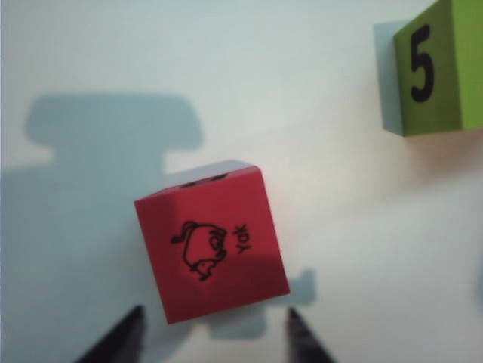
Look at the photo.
(1) remaining gripper advance to the red block at (208, 231), in metres? Digits only.
Solution: 0.040
(2) how far till the fingertips are even with the green block at (440, 45)
In metres, please. Digits only.
Solution: 0.081
(3) Compute the lateral displacement of the red block at (208, 231) from the center of the fingertips. In metres, please. Digits only. Use signs: + is right.
Solution: -0.006
(4) With depth held fixed, what translation aligns the gripper with the green block at (440, 45), in metres? Digits only. Use signs: + is right and down.
Solution: (0.085, -0.060)
